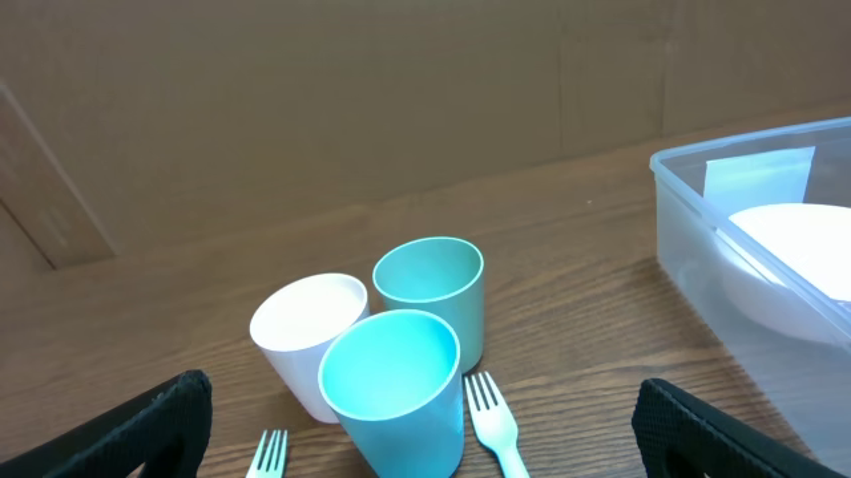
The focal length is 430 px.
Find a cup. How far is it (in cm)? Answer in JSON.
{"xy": [306, 314], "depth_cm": 30.2}
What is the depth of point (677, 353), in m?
0.294
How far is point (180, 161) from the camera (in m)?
0.559
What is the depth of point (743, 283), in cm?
24.6
